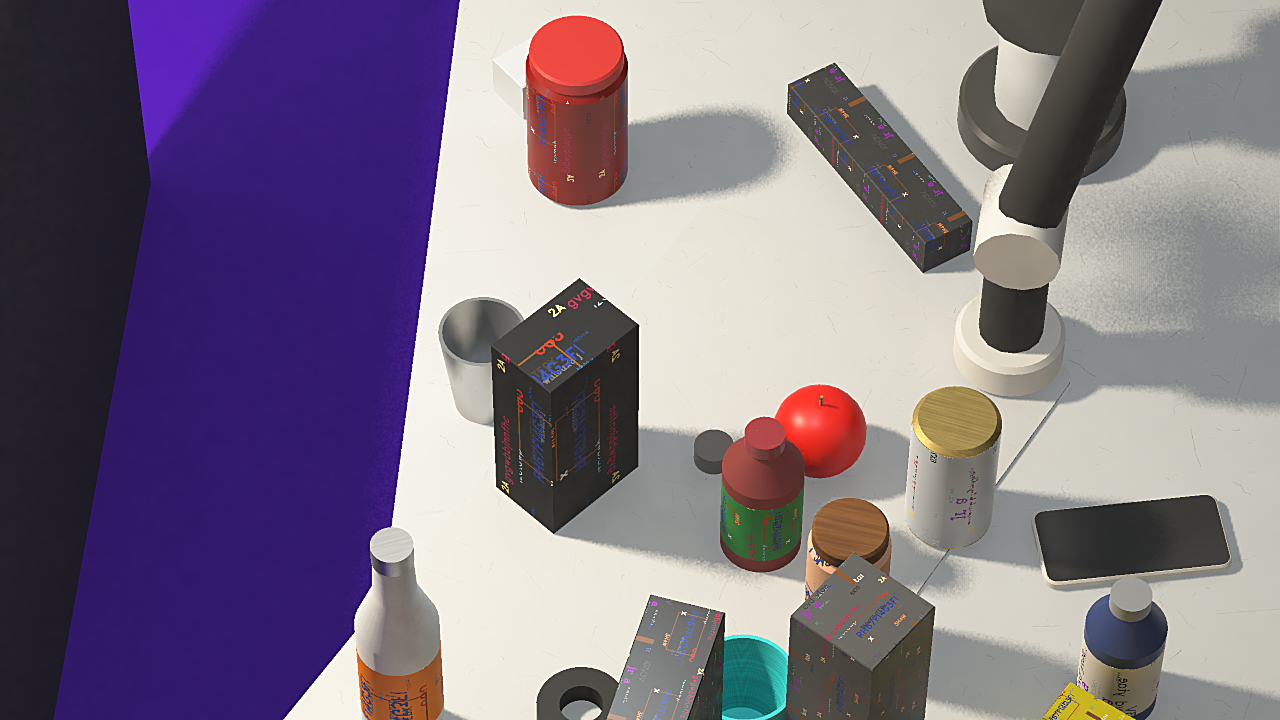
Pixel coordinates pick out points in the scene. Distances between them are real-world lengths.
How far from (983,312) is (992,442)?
0.17 meters

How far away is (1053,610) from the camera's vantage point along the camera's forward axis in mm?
3319

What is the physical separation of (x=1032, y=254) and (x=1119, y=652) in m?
0.32

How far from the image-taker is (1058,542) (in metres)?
3.35

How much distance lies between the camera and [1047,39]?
3.45m

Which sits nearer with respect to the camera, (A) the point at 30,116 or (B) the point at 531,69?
(B) the point at 531,69

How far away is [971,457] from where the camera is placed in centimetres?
325.8

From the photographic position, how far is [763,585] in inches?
131.07

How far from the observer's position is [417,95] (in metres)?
4.50

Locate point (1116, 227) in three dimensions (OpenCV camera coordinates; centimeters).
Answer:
(37.8, -10.5, 354.8)

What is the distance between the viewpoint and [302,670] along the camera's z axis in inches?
160.32

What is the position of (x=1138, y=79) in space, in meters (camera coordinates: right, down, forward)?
(0.407, -0.229, 3.645)

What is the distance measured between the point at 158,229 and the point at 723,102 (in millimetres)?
941

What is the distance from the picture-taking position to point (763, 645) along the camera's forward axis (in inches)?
126.29

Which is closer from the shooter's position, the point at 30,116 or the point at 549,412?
the point at 549,412

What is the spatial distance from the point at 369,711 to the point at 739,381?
1.442 feet

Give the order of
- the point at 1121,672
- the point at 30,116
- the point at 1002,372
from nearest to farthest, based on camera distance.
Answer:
the point at 1121,672 → the point at 1002,372 → the point at 30,116
